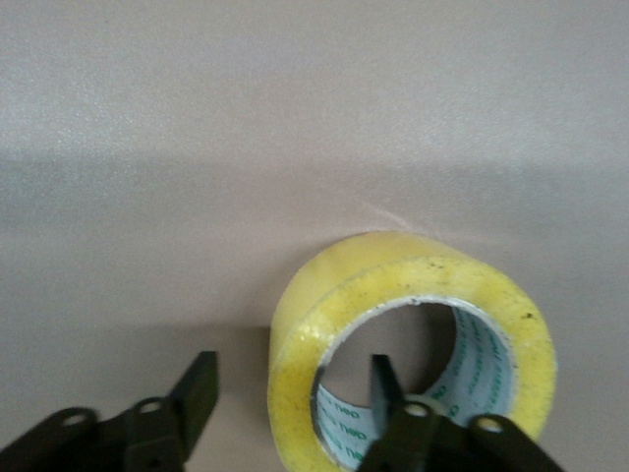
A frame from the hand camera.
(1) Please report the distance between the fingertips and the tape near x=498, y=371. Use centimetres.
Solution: 8.5 cm
